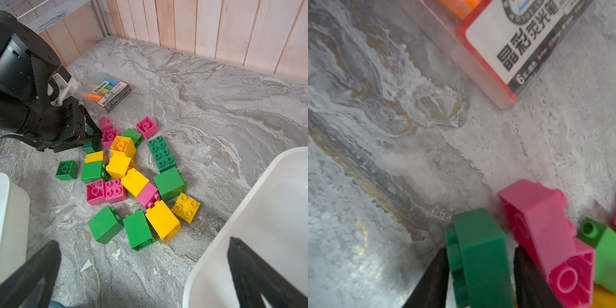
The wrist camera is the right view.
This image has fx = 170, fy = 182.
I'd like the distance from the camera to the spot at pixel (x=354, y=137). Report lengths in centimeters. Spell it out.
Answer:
Nine centimetres.
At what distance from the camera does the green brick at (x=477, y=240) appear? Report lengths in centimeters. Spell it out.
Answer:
Seven centimetres.
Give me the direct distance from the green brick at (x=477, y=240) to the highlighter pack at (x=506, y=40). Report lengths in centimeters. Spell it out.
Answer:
Eight centimetres.
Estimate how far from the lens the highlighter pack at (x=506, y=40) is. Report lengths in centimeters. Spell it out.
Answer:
Eight centimetres.
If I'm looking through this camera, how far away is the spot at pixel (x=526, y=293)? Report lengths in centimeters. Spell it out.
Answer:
Seven centimetres.
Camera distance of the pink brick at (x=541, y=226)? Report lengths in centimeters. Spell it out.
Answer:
Seven centimetres.
